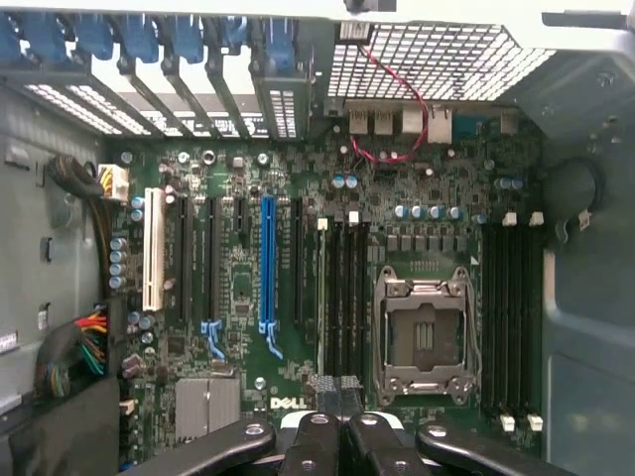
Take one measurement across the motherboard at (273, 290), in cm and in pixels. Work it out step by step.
Real size ≈ 31.0 cm
Edges: (125, 293), (539, 285)
Apparent size = √((539 − 125)² + (293 − 285)²) = 414 px
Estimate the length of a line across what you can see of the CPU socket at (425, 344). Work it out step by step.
Real size ≈ 8.3 cm
Edges: (425, 281), (425, 394)
Apparent size = 394 − 281 = 113 px
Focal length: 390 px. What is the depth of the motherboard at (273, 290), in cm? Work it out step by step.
Depth = focal length × real size / apparent size = 390 × 31.0 / 414 = 29.2 cm
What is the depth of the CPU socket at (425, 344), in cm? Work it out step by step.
Depth = focal length × real size / apparent size = 390 × 8.3 / 113 = 28.6 cm
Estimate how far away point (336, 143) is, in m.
0.293
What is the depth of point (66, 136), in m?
0.243
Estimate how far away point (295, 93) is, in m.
0.200
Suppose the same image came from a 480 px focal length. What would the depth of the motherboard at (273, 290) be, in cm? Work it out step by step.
Depth = focal length × real size / apparent size = 480 × 31.0 / 414 = 35.9 cm
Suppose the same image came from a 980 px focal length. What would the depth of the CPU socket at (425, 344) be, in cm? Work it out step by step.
Depth = focal length × real size / apparent size = 980 × 8.3 / 113 = 72.0 cm
